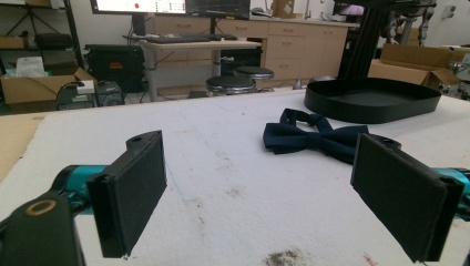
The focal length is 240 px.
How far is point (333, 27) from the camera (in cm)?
319.7
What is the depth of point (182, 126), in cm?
33.2
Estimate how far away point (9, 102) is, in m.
1.776
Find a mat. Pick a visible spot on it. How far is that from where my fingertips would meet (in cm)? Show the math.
Where the fingertips would meet: pixel (255, 148), depth ~ 11.4 cm
Mat: pixel (373, 99), depth ~ 51.6 cm
Forward = object depth - fingertip depth = 51.6 - 11.4 = 40.2 cm
Right of the fingertips ~ 28.7 cm
Down from the fingertips ~ -8.0 cm
Straight-line distance = sqrt(forward**2 + right**2 + down**2) = sqrt(40.2**2 + 28.7**2 + (-8.0)**2) = 50.0 cm
